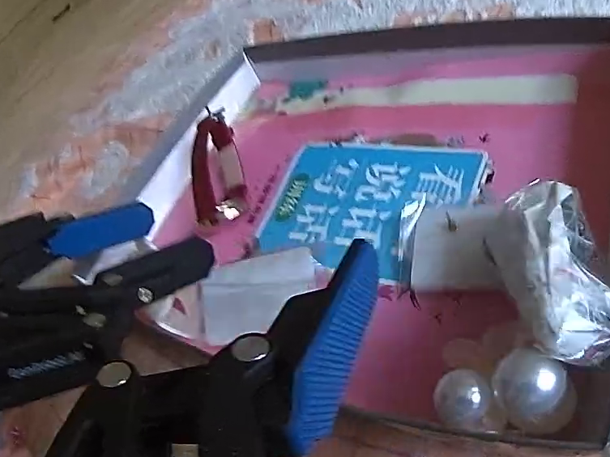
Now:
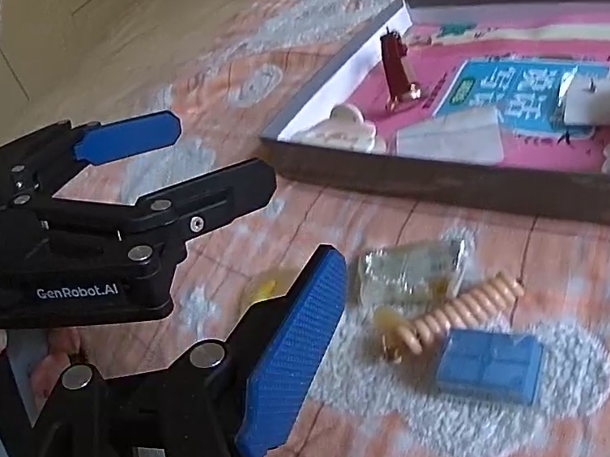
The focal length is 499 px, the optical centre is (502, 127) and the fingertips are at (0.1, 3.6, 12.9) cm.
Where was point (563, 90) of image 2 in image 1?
[409, 223]
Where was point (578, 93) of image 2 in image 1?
[429, 231]
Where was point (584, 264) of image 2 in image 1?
out of view
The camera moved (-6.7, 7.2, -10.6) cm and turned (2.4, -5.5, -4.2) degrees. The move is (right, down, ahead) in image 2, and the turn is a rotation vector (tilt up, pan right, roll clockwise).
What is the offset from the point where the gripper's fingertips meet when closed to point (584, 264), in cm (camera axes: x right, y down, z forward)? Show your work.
In image 1: out of view, so can't triangulate
Estimated depth ≈ 24.5 cm
Right of the camera ≈ 4.2 cm
Down from the camera ≈ 7.0 cm
From the fingertips = (right, down, depth) − fingertips = (4.2, 7.0, 24.5) − (0.1, 3.6, 12.9) = (4.1, 3.4, 11.6) cm
Would closing now pinch that exact spot? no
